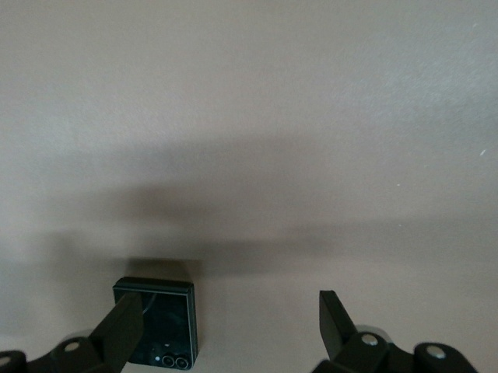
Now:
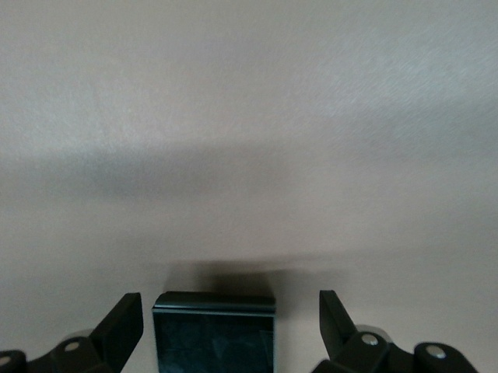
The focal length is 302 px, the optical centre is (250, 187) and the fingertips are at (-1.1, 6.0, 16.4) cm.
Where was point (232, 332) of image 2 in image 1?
[161, 305]
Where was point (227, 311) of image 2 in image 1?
[158, 291]
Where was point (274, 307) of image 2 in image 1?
[189, 289]
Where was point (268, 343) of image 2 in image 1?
[183, 314]
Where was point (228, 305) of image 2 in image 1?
[160, 287]
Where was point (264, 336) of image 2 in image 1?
[180, 309]
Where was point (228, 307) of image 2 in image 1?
[160, 288]
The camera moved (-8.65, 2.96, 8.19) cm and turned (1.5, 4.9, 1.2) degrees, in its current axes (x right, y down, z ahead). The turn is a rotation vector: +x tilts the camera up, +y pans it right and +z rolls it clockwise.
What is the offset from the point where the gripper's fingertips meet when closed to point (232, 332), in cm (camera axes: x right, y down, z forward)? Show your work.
Same point in image 1: (161, 305)
Lens distortion: small
Without the rotation = (161, 305) rotated by (-1.5, -4.9, -1.2) degrees = (134, 320)
Parallax in x = 134 - 232 = -98 px
Pixels from centre = 134 - 250 = -116 px
Depth = (focal length * move right - pixels from centre * move ahead) / parallax = (302 * (-8.65) - (-116) * 8.19) / (-98) = (-2612.3 - (-950.04)) / (-98) = -1662.26 / (-98) = 17.0 cm
Right of the camera = (x - centre x) * depth / focal length = (232 - 250) * 17.0 / 302 = -1.0 cm
Down from the camera = (y - centre y) * depth / focal length = (332 - 187) * 17.0 / 302 = 8.2 cm
From the fingertips = (right, down, depth) - fingertips = (-1.0, 8.2, 17.0) - (-1.1, 6.0, 16.4) = (0.1, 2.2, 0.6) cm
Would the fingertips close on that exact spot? no
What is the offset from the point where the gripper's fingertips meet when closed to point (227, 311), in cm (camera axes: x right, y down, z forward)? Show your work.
Same point in image 1: (158, 291)
Lens distortion: small
Without the rotation = (158, 291) rotated by (-1.5, -4.9, -1.2) degrees = (130, 306)
Parallax in x = 130 - 227 = -97 px
Pixels from centre = 130 - 250 = -120 px
Depth = (focal length * move right - pixels from centre * move ahead) / parallax = (302 * (-8.65) - (-120) * 8.19) / (-97) = (-2612.3 - (-982.8)) / (-97) = -1629.5 / (-97) = 16.8 cm
Right of the camera = (x - centre x) * depth / focal length = (227 - 250) * 16.8 / 302 = -1.3 cm
Down from the camera = (y - centre y) * depth / focal length = (311 - 187) * 16.8 / 302 = 6.9 cm
From the fingertips = (right, down, depth) - fingertips = (-1.3, 6.9, 16.8) - (-1.1, 6.0, 16.4) = (-0.2, 0.9, 0.4) cm
Would the fingertips close on that exact spot? yes
